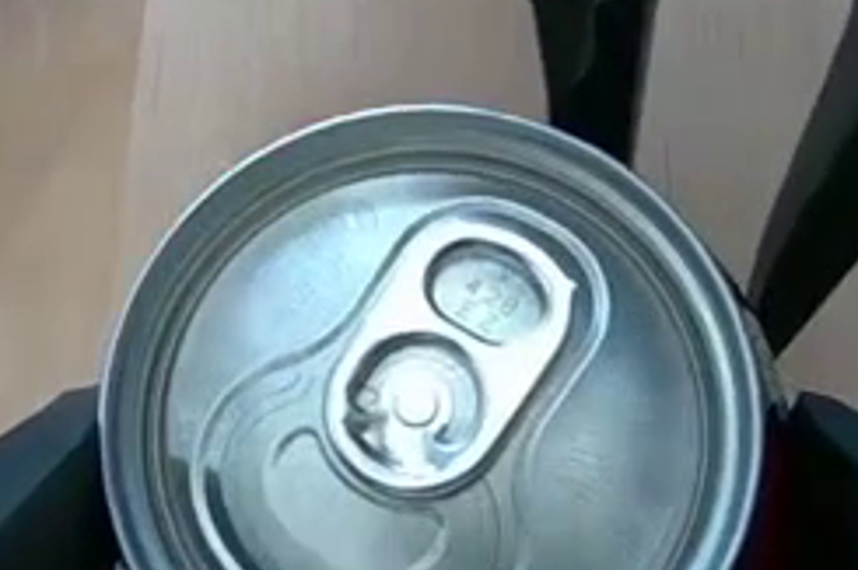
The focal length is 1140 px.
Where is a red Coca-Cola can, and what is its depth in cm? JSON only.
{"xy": [443, 403], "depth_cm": 9.3}
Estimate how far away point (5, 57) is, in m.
0.248
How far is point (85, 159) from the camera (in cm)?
24.0
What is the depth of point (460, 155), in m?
0.102
